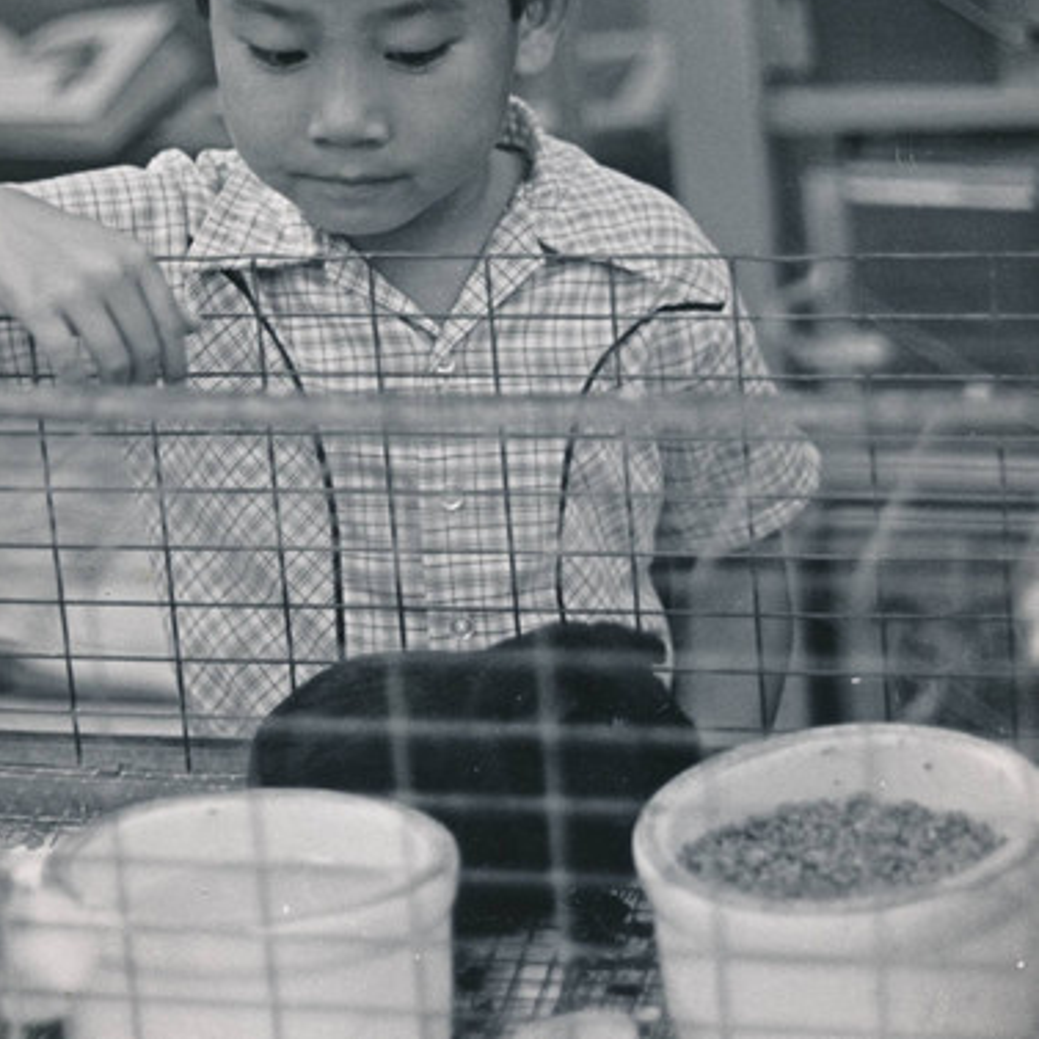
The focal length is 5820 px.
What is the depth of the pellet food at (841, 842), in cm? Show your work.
Opposite edges: (684, 870), (997, 832)
Real size: about 10.1 cm
Size in pixels = sqrt((997 - 684)^2 + (870 - 832)^2) = 315 px
Distance = focal length * real size / size in pixels = 5820 * 10.1 / 315 = 186.6 cm
